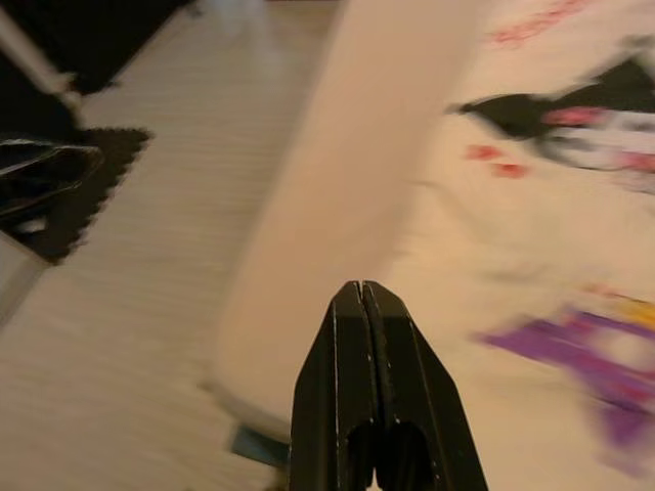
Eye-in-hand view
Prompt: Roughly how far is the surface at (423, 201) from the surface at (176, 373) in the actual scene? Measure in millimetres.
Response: Approx. 720 mm.

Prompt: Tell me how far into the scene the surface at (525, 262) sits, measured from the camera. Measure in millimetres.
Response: Approx. 278 mm.

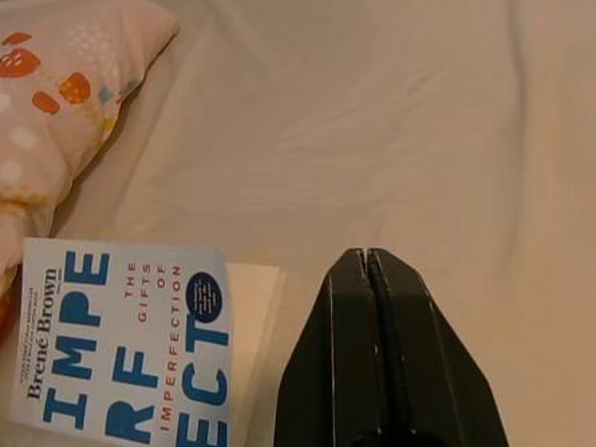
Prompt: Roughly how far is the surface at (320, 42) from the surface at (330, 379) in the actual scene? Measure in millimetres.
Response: Approx. 589 mm.

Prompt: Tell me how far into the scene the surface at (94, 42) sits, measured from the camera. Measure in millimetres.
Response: Approx. 589 mm.

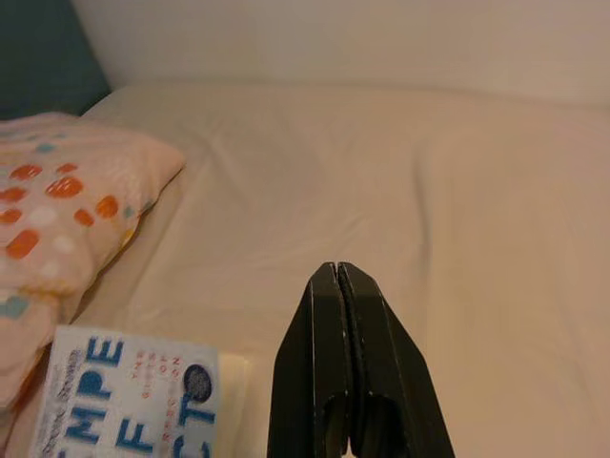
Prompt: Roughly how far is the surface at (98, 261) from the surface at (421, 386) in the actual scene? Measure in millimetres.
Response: Approx. 521 mm.

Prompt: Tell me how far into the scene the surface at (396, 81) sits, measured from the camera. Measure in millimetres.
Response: Approx. 854 mm.

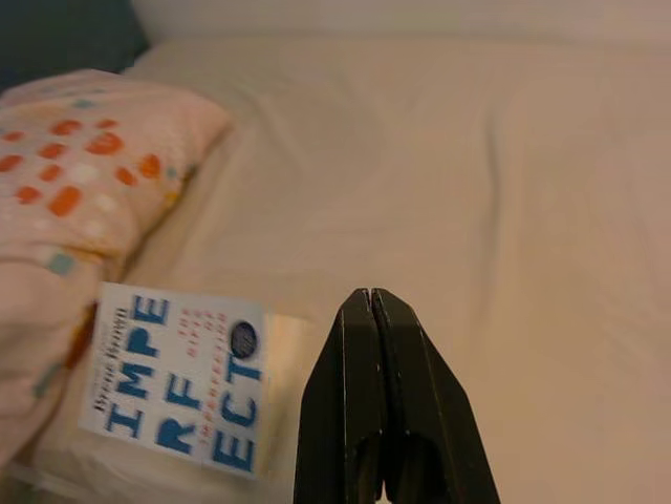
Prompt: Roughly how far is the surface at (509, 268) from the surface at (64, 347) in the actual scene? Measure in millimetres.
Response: Approx. 453 mm.

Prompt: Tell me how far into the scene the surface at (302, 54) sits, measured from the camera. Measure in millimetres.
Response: Approx. 842 mm.

